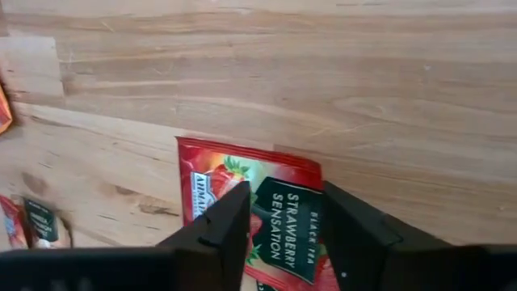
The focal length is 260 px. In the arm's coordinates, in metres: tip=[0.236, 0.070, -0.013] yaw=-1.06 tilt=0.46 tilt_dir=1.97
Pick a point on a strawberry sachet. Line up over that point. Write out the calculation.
Strawberry sachet: pixel (279, 212)
Where the gripper would land: (288, 190)
Gap right in the image ≈ -0.002 m
Gap up in the image ≈ -0.007 m
Image right, in the arm's axes = (cos(yaw), sin(yaw)) = (cos(-1.06), sin(-1.06)) = (0.489, -0.872)
Image up, in the arm's axes = (-sin(yaw), cos(yaw)) = (0.872, 0.489)
Move = gap right × image right + gap up × image up = -0.002 × (0.489, -0.872) + (-0.007) × (0.872, 0.489) = (-0.007, -0.002) m
Target = tip + move = (0.236, 0.070) + (-0.007, -0.002) = (0.229, 0.068) m
Length of the move = √((-0.007)² + (-0.002)²) = 0.007 m
Already lined up (within 0.02 m)? 0.007 < 0.02, so yes
